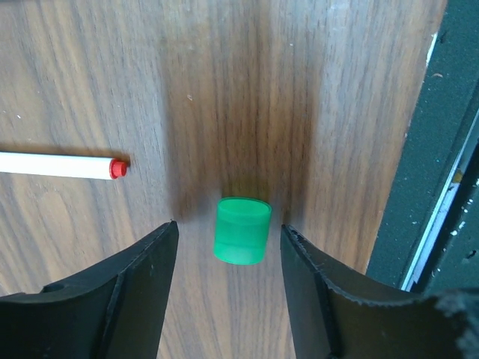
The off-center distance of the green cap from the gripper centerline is 8 millimetres right.
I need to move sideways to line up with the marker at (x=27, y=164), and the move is 93 millimetres left.
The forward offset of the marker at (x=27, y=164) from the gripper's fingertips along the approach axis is 16 millimetres.
